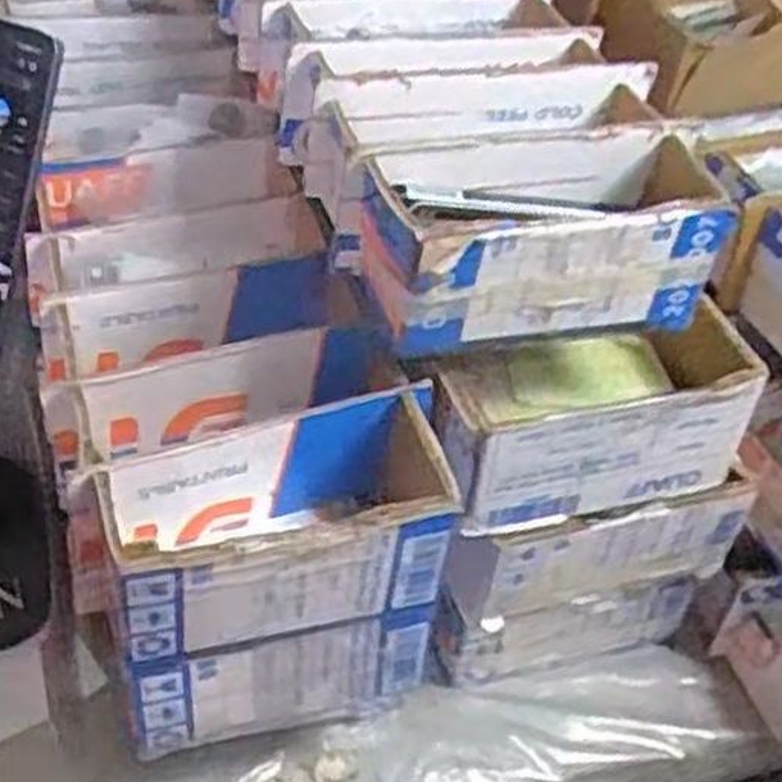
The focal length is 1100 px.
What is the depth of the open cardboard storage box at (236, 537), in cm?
50.3
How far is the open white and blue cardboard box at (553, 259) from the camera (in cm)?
51.6
